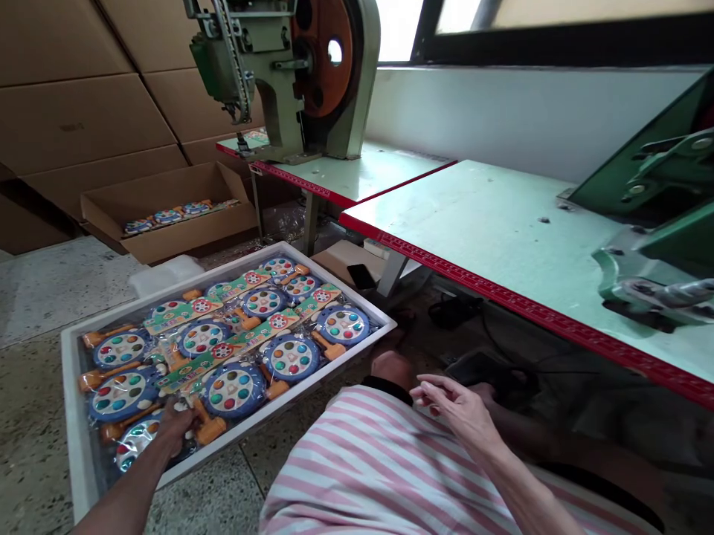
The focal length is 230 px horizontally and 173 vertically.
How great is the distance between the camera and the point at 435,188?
0.654 m

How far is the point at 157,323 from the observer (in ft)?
2.125

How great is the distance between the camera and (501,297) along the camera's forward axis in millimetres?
420

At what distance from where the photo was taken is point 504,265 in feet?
1.469

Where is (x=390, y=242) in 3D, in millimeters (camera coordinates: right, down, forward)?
(63, -69, 497)

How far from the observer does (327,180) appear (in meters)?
0.784

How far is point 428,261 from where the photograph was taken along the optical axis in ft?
1.525

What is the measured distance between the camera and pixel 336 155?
0.911m

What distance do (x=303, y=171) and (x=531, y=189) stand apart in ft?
2.219

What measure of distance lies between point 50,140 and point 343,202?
1293 mm

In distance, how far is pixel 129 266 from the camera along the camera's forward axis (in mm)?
1255

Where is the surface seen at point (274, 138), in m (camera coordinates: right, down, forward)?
(-0.296, -0.619, 0.800)

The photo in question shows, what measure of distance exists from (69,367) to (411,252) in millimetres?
992

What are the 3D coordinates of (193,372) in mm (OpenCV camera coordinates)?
(-450, 386, 568)

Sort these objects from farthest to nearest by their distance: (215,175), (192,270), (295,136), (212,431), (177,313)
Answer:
(215,175), (192,270), (295,136), (177,313), (212,431)

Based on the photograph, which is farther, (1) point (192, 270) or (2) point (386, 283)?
(1) point (192, 270)

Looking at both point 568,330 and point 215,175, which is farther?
point 215,175

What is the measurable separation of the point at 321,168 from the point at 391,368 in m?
0.881

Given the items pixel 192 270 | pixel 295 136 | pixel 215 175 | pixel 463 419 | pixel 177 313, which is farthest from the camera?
pixel 215 175

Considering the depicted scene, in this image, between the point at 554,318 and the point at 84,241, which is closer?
the point at 554,318

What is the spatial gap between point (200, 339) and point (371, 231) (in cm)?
64.4

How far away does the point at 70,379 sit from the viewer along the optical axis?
490 millimetres

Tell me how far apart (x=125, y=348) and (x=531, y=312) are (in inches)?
40.32
